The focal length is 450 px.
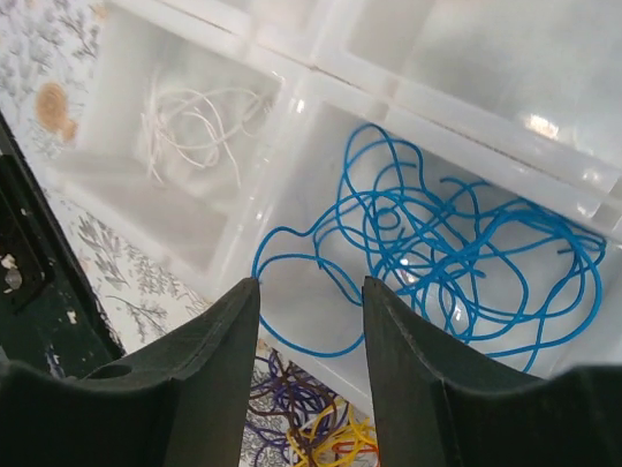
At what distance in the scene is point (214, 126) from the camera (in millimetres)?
306

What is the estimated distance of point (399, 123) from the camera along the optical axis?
17.6cm

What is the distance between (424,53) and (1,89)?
0.377 metres

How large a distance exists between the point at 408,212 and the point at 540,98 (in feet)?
0.284

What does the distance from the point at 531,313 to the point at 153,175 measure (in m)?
0.261

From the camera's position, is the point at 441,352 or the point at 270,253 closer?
the point at 441,352

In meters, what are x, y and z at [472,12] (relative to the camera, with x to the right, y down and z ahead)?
(0.084, -0.114, 0.230)

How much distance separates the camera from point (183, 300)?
0.334 metres

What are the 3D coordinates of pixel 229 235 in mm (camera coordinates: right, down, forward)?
(-38, 1, 215)

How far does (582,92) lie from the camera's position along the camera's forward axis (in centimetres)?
21.4

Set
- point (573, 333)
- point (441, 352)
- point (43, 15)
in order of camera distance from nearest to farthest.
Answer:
point (441, 352) → point (573, 333) → point (43, 15)

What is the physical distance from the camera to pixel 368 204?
261 millimetres

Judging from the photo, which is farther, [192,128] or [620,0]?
[192,128]

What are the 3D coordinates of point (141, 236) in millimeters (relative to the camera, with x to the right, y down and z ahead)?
(-90, 2, 239)

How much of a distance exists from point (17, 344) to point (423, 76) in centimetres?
43.1

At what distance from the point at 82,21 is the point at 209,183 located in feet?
0.579

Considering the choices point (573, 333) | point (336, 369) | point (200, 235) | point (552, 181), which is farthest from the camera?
point (200, 235)

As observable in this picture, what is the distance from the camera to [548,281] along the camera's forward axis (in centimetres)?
22.7

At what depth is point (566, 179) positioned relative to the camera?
153mm

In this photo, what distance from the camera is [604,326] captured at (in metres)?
0.202

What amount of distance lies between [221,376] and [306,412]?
0.730 feet

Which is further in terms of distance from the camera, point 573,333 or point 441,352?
point 573,333

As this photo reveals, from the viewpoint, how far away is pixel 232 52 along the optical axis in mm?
205
